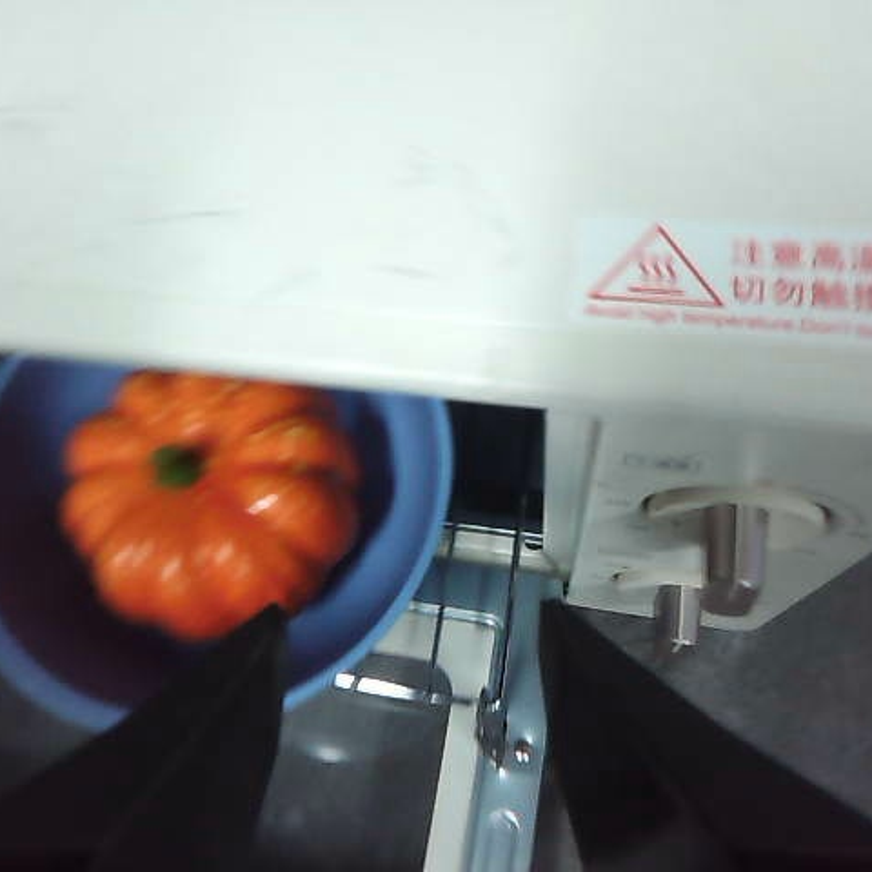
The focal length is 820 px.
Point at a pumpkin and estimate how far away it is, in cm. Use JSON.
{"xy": [209, 509], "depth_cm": 20.6}
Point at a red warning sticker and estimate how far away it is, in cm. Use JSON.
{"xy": [787, 282], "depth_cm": 13.4}
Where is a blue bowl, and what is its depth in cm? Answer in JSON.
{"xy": [86, 663], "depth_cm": 21.2}
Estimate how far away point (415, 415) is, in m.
0.220
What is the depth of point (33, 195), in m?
0.164
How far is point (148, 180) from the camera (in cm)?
16.1
